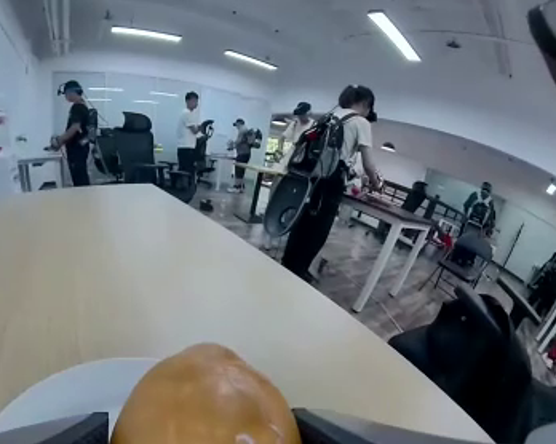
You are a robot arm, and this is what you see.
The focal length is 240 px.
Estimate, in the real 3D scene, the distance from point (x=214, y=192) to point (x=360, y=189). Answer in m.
around 3.14m
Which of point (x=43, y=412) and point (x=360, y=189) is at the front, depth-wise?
point (x=43, y=412)
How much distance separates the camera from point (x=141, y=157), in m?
around 1.89m
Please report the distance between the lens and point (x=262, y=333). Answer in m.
around 0.19m
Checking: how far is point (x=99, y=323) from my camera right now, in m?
around 0.14m
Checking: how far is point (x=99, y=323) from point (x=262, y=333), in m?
around 0.13m
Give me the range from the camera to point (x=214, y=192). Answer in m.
around 4.53m
